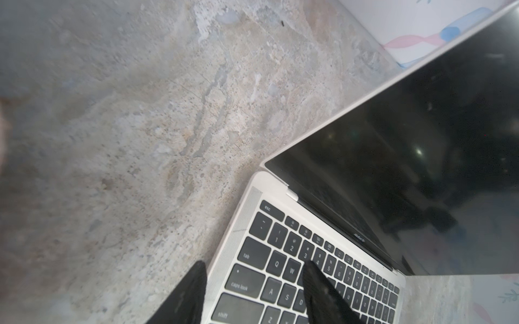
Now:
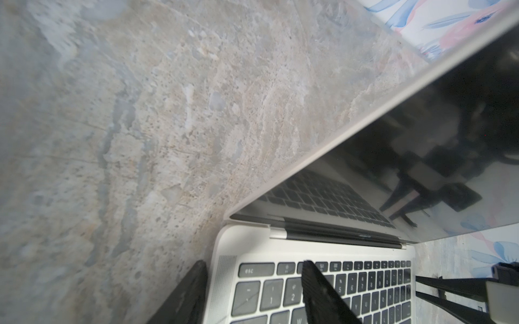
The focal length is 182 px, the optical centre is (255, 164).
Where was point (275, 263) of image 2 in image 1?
[285, 214]
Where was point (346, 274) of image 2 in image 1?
[337, 259]
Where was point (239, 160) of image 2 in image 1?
[277, 134]
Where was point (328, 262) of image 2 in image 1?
[324, 240]
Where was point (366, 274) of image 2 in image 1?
[354, 271]
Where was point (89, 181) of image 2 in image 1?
[194, 107]
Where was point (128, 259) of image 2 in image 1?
[200, 163]
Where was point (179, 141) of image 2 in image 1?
[244, 105]
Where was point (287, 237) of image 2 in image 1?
[297, 201]
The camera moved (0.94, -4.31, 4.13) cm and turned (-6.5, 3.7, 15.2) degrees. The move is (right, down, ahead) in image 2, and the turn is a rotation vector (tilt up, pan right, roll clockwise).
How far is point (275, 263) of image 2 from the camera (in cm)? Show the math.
Match in image 1: (285, 214)
Lens distortion: small, but non-square pixels can throw off triangulation
Depth: about 11.3 cm
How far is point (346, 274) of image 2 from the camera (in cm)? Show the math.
Match in image 1: (337, 259)
Lens distortion: small, but non-square pixels can throw off triangulation
Depth: about 15.7 cm
